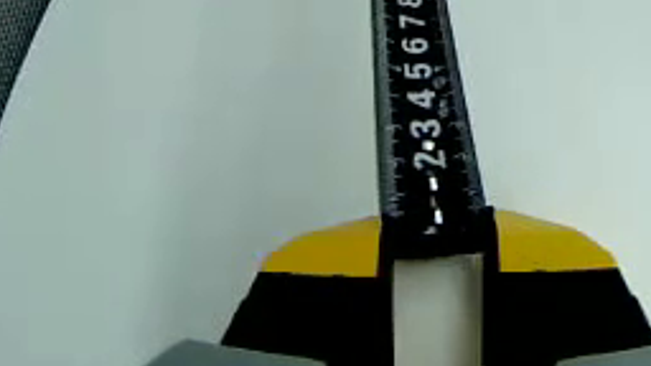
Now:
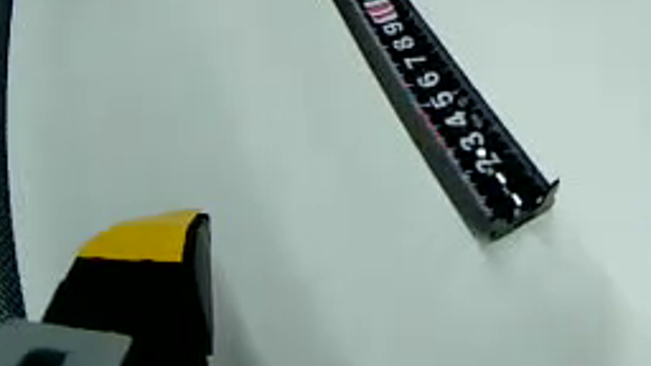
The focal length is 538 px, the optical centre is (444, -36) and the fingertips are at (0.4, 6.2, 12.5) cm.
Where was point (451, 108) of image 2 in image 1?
[423, 83]
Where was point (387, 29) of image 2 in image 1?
out of view
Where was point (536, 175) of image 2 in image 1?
[477, 196]
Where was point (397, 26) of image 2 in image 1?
out of view
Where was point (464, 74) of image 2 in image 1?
[455, 53]
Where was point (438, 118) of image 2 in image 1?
[401, 88]
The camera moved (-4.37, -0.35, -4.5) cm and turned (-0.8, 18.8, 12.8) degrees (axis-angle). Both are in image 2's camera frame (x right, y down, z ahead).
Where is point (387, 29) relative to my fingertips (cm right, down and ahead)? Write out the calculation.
In image 1: out of view, so can't triangulate
Depth ≈ 21.2 cm
Right of the camera = (x - centre x) × depth / focal length = (387 - 444) × 21.2 / 538 = -2.2 cm
Down from the camera = (y - centre y) × depth / focal length = (29 - (-36)) × 21.2 / 538 = 2.6 cm
From the fingertips = (right, down, depth) - fingertips = (-2.2, 2.6, 21.2) - (0.4, 6.2, 12.5) = (-2.6, -3.6, 8.7) cm
Between the fingers? no
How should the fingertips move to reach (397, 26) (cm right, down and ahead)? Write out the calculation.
In image 1: out of view, so can't triangulate
Depth ≈ 21.3 cm
Right of the camera = (x - centre x) × depth / focal length = (397 - 444) × 21.3 / 538 = -1.9 cm
Down from the camera = (y - centre y) × depth / focal length = (26 - (-36)) × 21.3 / 538 = 2.5 cm
From the fingertips = (right, down, depth) - fingertips = (-1.9, 2.5, 21.3) - (0.4, 6.2, 12.5) = (-2.3, -3.7, 8.8) cm
Between the fingers? no
